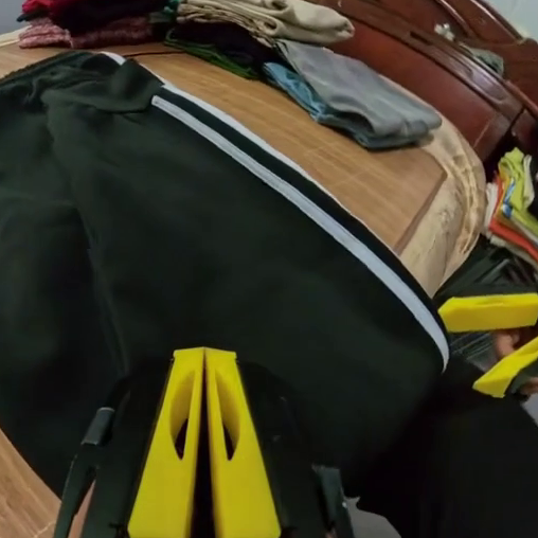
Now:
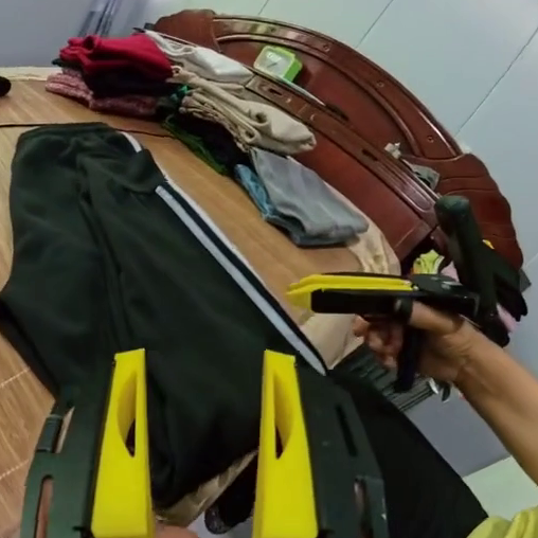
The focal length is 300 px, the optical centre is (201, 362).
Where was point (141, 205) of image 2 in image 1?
[132, 126]
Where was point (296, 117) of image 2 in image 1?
[320, 4]
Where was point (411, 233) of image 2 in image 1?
[489, 128]
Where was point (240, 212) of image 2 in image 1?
[283, 115]
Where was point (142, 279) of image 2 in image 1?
[139, 235]
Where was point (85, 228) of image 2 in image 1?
[55, 180]
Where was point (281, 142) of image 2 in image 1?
[311, 30]
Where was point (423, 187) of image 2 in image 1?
[490, 73]
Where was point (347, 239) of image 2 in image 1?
[420, 138]
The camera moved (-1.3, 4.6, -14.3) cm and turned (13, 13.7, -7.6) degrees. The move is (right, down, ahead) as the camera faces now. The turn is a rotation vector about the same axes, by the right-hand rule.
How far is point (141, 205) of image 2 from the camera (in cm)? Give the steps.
Same point in image 1: (132, 126)
Lens distortion: too large to triangulate
Depth by eye ≈ 45.2 cm
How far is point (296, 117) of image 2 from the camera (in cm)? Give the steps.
Same point in image 1: (320, 4)
Lens distortion: too large to triangulate
Depth by eye ≈ 104.5 cm
